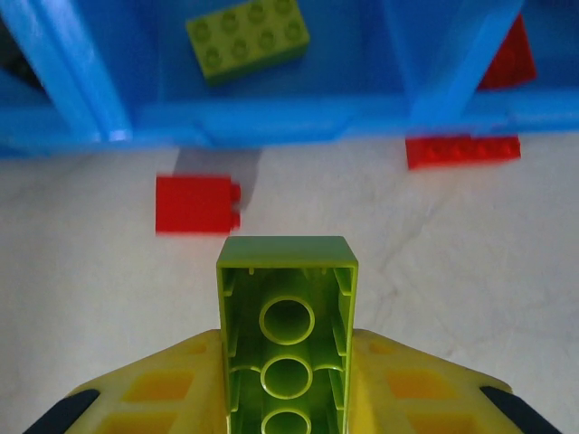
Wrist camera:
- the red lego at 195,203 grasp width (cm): 4.0
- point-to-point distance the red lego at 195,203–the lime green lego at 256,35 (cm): 10.0
